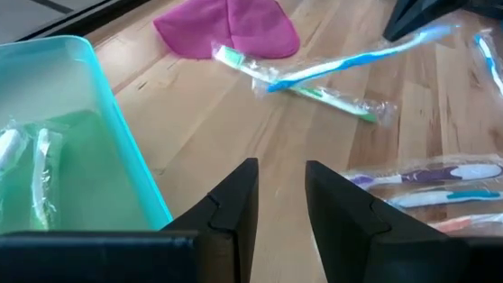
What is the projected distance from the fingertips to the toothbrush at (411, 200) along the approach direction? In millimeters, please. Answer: 107
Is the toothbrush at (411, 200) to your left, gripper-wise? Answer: No.
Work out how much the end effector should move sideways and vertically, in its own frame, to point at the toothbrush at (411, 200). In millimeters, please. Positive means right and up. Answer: (117, -83)
